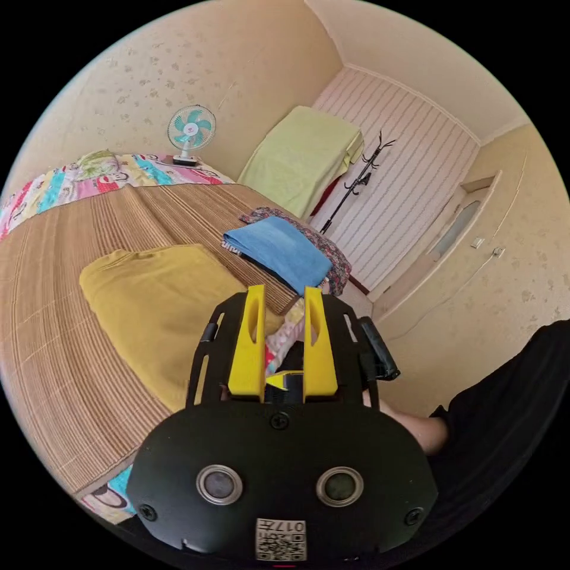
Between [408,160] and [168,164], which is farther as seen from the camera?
[408,160]

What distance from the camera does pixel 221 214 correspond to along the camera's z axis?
59.4 centimetres

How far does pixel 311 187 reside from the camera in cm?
155.0

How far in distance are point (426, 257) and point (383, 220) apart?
668 millimetres

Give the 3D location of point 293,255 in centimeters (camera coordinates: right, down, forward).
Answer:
(1.6, -10.7, 52.0)

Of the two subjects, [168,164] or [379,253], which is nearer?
[168,164]

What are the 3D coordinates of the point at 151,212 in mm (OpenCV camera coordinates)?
(-444, -249, 401)

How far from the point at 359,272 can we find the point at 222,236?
81.58 inches

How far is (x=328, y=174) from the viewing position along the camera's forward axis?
1528mm

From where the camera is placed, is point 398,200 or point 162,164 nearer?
point 162,164

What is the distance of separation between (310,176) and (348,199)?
582mm

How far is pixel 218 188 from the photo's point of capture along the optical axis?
768 millimetres

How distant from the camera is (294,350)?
378 millimetres

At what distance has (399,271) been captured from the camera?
6.185ft

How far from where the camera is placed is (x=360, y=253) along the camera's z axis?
6.795 ft

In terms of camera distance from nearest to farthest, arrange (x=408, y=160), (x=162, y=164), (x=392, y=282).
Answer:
(x=162, y=164)
(x=408, y=160)
(x=392, y=282)

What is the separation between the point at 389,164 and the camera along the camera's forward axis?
140.2cm

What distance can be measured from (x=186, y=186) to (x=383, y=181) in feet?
6.518

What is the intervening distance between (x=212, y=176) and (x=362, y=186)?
1.645 metres

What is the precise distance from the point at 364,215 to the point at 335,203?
0.384 m

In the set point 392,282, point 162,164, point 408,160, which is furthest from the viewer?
point 392,282

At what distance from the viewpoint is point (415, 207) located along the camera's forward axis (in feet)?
4.895

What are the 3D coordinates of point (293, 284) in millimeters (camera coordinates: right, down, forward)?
(16, -15, 463)
